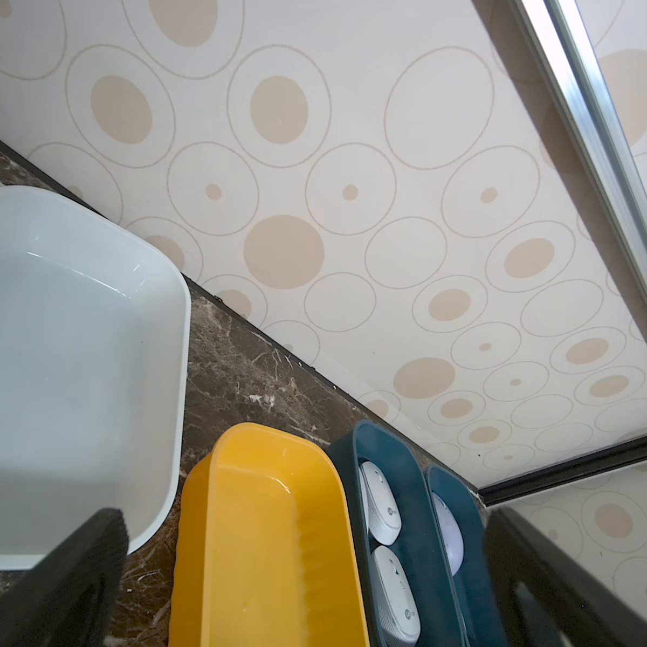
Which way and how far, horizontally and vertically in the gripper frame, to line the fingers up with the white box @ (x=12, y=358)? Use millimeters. 218 mm to the left, then 57 mm down.
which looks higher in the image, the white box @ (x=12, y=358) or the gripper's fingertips The white box @ (x=12, y=358).
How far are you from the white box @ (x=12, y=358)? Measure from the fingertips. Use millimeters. 283 mm.
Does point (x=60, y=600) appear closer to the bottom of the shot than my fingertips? Yes.
